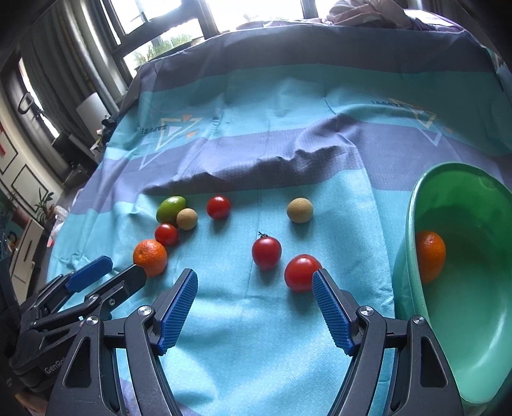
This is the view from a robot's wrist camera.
- If the tomato at column 301, row 268 and the orange fruit at column 150, row 254 traded places in a tray, with the tomato at column 301, row 268 moving to where the orange fruit at column 150, row 254 is, which way in the image would the tomato at column 301, row 268 move, right or left?
- Left.
- If a robot that mixes up left and right were told to grab the one on the left in this view, which of the tan ball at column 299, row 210 or the orange fruit at column 150, row 254 would it grab?
- The tan ball.
